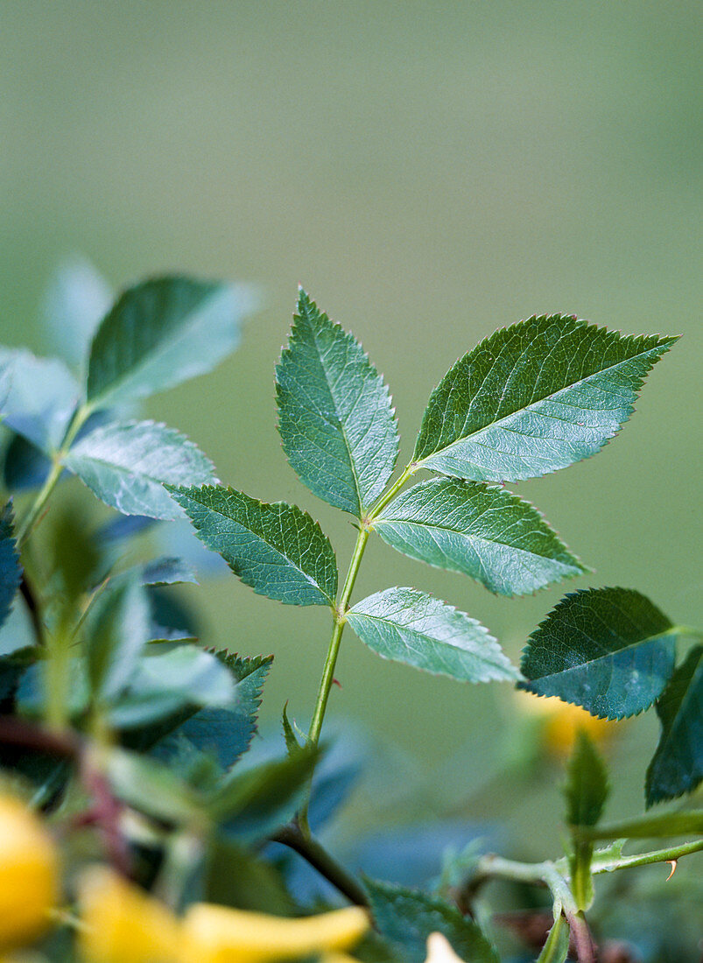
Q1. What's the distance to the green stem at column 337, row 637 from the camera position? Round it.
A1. roughly 15 cm

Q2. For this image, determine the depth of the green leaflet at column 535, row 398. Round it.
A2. roughly 15 cm

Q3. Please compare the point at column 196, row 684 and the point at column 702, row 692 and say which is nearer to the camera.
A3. the point at column 196, row 684

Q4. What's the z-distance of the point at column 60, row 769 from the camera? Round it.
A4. roughly 13 cm

